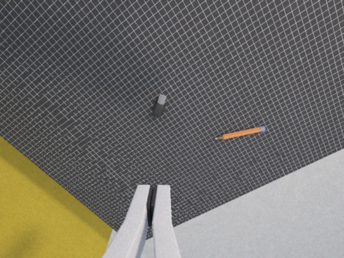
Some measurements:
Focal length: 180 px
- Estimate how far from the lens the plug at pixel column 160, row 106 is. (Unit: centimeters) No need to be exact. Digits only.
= 30
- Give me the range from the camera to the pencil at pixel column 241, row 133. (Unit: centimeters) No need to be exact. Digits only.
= 33
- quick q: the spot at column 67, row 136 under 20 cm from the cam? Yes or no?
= No
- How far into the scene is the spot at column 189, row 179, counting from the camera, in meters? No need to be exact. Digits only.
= 0.38
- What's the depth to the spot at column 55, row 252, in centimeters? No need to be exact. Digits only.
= 42
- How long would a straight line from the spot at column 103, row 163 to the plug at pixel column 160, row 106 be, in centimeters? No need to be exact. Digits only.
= 18
